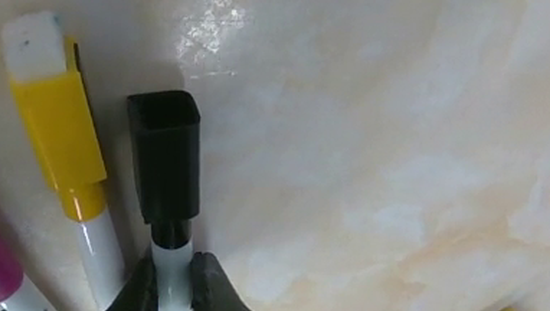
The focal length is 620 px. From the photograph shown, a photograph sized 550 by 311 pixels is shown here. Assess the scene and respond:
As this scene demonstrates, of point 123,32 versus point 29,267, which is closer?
point 123,32

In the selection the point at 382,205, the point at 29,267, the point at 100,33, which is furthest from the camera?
the point at 382,205

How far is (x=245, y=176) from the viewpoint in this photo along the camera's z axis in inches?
5.49

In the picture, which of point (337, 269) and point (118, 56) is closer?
point (118, 56)

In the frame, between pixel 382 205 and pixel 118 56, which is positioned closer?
pixel 118 56

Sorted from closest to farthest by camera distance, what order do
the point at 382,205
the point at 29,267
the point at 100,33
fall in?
the point at 100,33 < the point at 29,267 < the point at 382,205

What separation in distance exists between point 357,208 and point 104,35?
7.6 cm

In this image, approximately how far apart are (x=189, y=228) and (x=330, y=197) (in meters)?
0.037

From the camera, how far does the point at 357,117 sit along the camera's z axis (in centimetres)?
13.9

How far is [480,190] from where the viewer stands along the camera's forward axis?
16.5cm

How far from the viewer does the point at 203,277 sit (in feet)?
0.416

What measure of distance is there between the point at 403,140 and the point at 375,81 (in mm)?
19

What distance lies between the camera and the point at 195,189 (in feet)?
0.408

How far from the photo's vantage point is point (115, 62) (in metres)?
0.114

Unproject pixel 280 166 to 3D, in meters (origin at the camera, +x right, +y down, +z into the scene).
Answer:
(0.001, 0.003, 0.141)

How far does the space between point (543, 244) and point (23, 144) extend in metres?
0.145

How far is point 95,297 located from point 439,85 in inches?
3.52

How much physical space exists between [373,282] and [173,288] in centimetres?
6.2

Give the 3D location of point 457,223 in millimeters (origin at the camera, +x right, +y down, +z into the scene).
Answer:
(47, 18, 170)

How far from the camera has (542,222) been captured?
180 mm

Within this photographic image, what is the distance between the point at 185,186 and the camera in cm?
12.2

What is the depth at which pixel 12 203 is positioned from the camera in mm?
124

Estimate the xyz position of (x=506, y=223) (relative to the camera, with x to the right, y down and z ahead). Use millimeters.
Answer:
(61, 19, 176)
